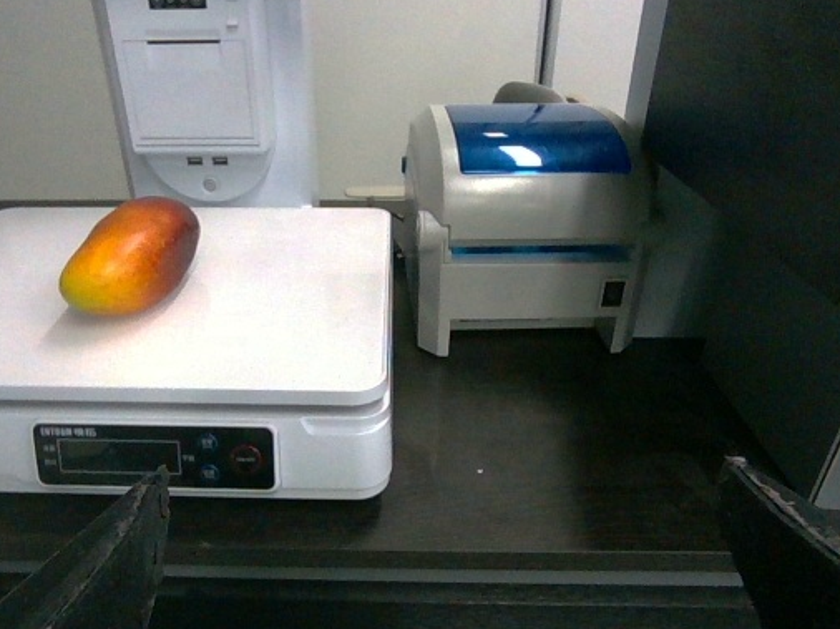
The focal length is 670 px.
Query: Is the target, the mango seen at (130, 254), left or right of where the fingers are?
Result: left
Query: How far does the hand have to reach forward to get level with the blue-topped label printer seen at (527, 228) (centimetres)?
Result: 38.6
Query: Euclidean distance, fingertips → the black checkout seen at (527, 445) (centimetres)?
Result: 36.1
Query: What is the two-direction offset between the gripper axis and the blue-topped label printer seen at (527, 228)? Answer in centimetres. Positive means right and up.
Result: (9.6, -10.2)
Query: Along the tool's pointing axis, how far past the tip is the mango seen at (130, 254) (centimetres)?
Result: 28.7
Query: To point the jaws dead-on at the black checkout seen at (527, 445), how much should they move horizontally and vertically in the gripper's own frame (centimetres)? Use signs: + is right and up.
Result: (8.9, -21.4)
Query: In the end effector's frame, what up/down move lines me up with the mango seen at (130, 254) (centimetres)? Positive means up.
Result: -8.2
